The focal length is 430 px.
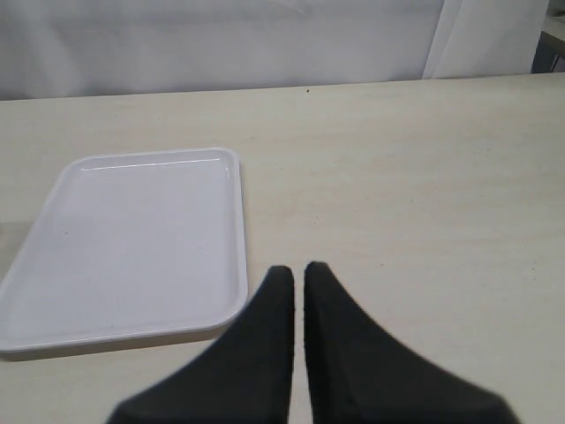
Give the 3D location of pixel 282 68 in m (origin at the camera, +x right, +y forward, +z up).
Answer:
(0.001, 0.715, 0.206)

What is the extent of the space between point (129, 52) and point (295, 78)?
0.866ft

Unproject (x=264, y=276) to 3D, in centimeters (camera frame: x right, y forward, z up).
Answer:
(-1.4, 36.8, -7.0)

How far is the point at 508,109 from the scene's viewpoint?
0.64 m

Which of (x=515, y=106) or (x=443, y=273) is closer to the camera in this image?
(x=443, y=273)

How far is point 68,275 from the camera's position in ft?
1.22

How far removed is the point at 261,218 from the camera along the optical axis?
0.43 m

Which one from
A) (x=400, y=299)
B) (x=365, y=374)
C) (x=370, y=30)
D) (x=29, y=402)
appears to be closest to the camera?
(x=365, y=374)

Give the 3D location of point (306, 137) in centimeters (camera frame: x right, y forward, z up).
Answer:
(3.4, 57.8, 7.5)

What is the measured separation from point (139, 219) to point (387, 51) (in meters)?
0.49

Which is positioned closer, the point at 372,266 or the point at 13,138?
the point at 372,266

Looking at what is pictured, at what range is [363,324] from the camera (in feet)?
0.27

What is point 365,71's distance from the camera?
730 mm

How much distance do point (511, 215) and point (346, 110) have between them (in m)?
0.29

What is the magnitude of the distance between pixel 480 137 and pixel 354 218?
0.25 m

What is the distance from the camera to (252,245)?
0.40 metres

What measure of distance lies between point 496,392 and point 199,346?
0.657ft

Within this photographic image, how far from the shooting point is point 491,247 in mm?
394

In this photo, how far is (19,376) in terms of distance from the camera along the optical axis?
294 mm

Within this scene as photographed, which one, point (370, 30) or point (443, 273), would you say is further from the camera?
point (370, 30)

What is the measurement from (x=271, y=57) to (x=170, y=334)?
50.6 centimetres

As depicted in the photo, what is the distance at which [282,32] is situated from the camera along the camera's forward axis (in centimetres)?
68.0

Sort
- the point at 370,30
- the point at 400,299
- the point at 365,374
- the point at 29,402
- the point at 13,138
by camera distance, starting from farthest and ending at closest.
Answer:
1. the point at 370,30
2. the point at 13,138
3. the point at 400,299
4. the point at 29,402
5. the point at 365,374
